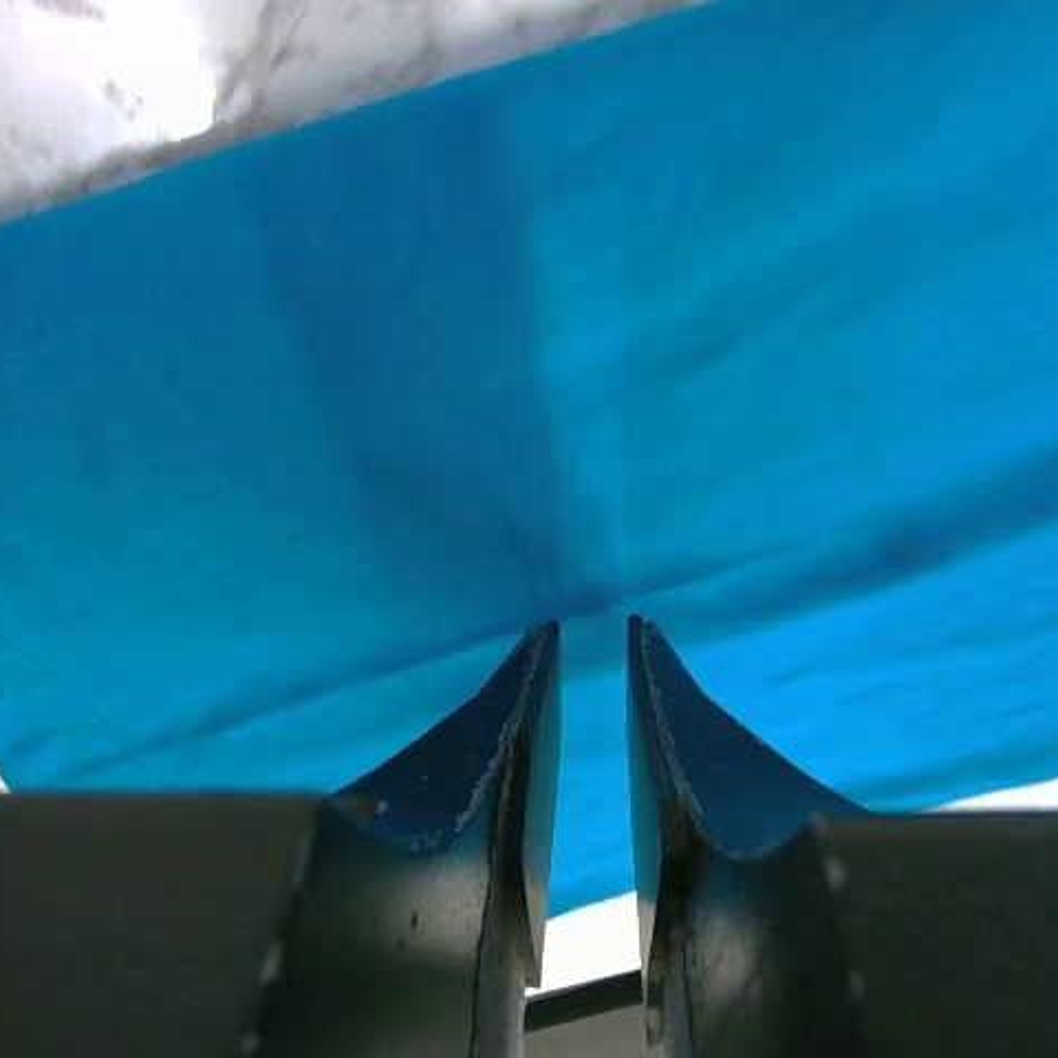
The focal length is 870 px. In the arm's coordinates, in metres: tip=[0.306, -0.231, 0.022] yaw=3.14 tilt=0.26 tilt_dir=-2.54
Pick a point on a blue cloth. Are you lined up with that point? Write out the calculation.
Blue cloth: at (843, 340)
Where the gripper would land: (577, 599)
Gap right in the picture: about 0.040 m
Gap up in the picture: about 0.049 m
Picture right, in the arm's axes = (cos(yaw), sin(yaw)) = (cos(3.14), sin(3.14)) = (-1.000, 0.002)
Picture up, in the arm's axes = (-sin(yaw), cos(yaw)) = (-0.002, -1.000)
Move = gap right * picture right + gap up * picture up = 0.040 * (-1.000, 0.002) + 0.049 * (-0.002, -1.000) = (-0.040, -0.049) m
New position = tip + move = (0.306, -0.231) + (-0.040, -0.049) = (0.266, -0.280) m
Distance to move = sqrt((-0.040)^2 + (-0.049)^2) = 0.063 m
Lined up (within 0.02 m)? 0.063 >= 0.02, so no
